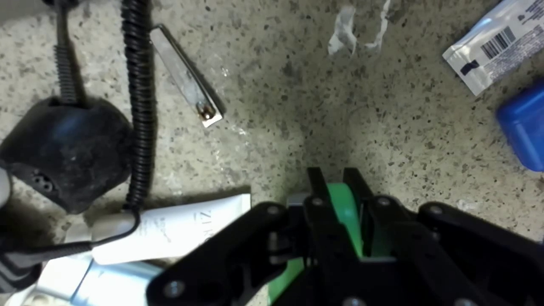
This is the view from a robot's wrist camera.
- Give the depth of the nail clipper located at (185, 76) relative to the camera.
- ~6.6 inches
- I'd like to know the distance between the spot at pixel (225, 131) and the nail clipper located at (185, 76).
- ~1.6 inches
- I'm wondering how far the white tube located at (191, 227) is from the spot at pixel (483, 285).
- ~5.9 inches
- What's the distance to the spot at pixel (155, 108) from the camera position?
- ~7.2 inches
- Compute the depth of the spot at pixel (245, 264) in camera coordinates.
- ~4.0 inches
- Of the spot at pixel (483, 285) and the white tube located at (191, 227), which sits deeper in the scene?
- The white tube located at (191, 227)
